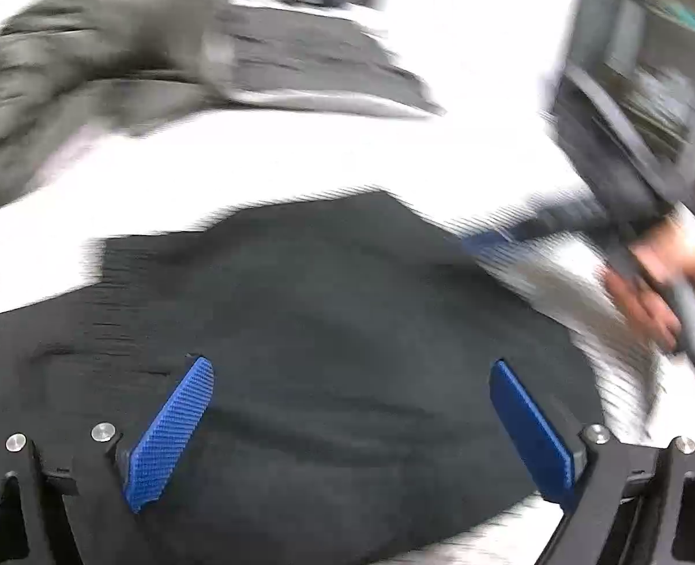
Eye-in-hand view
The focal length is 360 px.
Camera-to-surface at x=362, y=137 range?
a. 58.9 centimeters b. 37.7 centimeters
a. 58.9 centimeters
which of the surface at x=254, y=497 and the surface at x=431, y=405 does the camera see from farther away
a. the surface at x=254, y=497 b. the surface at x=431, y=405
b. the surface at x=431, y=405
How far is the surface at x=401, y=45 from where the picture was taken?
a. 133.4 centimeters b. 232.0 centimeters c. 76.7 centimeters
a. 133.4 centimeters
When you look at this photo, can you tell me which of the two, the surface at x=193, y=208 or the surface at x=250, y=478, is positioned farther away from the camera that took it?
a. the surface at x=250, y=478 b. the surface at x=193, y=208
b. the surface at x=193, y=208
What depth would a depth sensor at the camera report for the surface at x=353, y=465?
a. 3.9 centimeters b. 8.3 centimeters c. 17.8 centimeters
c. 17.8 centimeters
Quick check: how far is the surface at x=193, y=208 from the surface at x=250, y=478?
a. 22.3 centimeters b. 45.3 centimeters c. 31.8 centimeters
c. 31.8 centimeters
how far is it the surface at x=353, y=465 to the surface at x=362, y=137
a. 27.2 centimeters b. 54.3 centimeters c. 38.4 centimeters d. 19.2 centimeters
b. 54.3 centimeters
